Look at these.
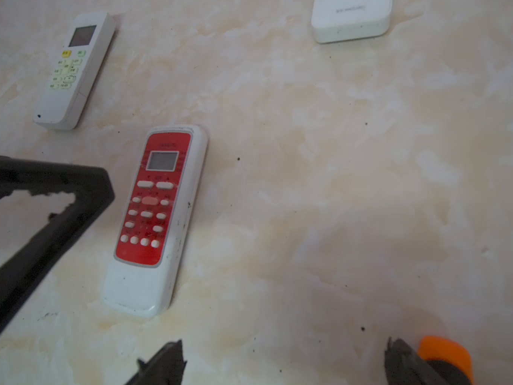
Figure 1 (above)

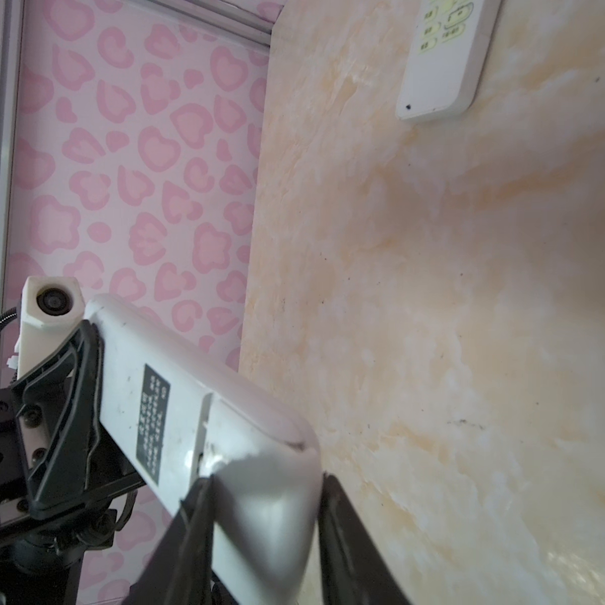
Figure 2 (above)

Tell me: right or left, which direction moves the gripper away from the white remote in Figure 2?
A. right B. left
B
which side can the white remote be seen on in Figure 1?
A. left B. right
A
